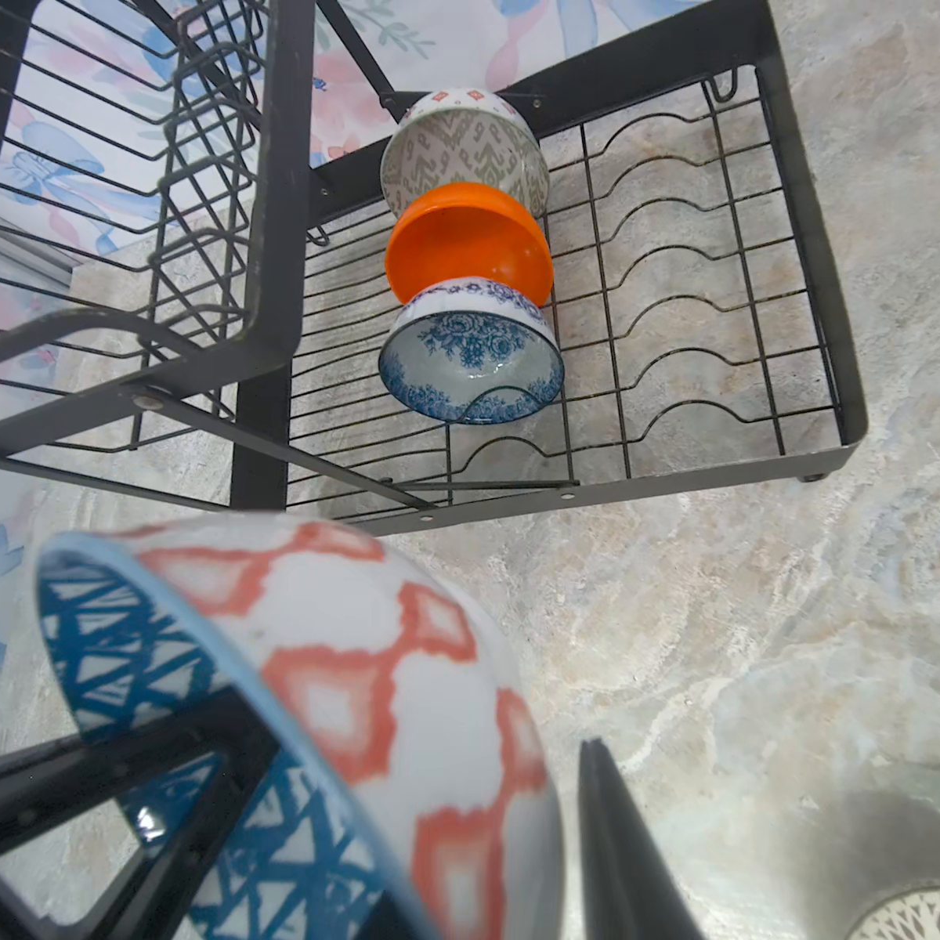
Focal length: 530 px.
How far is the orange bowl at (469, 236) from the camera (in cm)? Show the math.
True size ~ 10.2 cm
Edge pixels: (389, 242), (549, 245)
Size in the image = sqrt((549 - 389)**2 + (245 - 242)**2) = 160 px
Depth = focal length * true size / size in the image = 530 * 10.2 / 160 = 33.8 cm
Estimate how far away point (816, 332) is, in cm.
31.1
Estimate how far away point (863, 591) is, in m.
0.299
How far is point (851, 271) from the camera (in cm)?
33.8
